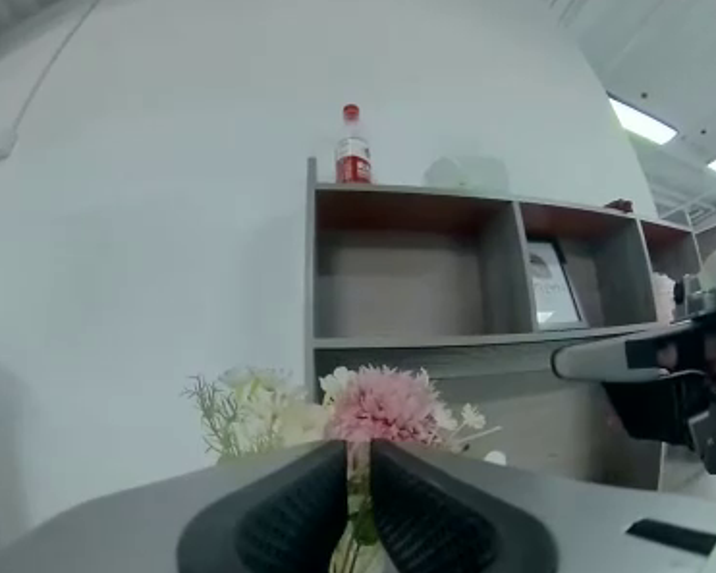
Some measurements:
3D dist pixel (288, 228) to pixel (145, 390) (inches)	16
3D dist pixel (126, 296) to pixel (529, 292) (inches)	29
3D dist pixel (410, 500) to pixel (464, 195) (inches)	19
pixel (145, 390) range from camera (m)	0.44
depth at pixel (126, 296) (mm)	484
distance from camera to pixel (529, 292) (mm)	429
